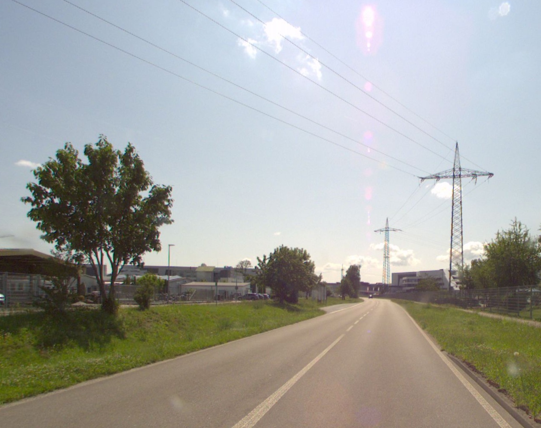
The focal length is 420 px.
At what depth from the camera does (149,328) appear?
1694cm

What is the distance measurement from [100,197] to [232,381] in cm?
1152

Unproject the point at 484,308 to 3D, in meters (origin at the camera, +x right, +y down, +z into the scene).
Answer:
(18.74, 7.89, 33.00)

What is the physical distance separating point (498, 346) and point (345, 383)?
19.1 feet

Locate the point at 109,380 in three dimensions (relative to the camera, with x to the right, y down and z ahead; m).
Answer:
(-2.90, 3.07, 8.17)

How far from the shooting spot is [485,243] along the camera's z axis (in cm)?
3586

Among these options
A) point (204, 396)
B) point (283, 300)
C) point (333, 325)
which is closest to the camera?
point (204, 396)

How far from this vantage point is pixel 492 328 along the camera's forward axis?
15397 millimetres

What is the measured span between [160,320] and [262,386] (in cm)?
1217

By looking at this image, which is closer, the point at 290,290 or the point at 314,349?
the point at 314,349

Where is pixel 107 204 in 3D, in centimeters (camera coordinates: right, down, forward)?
(-547, -16, 1672)

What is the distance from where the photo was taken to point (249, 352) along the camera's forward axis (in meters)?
11.3

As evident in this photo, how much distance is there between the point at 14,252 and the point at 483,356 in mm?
43263

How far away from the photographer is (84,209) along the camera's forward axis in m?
16.8

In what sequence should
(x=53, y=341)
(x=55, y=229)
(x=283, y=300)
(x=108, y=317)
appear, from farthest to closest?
(x=283, y=300) > (x=55, y=229) > (x=108, y=317) > (x=53, y=341)

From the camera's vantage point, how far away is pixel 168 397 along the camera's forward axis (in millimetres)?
6531

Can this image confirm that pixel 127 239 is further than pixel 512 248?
No

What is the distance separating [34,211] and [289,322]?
1196 centimetres

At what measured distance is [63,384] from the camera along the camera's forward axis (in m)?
7.72

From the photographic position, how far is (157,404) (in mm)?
6160

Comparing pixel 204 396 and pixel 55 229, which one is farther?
pixel 55 229

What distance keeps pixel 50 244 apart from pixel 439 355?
1448cm

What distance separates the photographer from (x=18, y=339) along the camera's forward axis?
11.9 meters
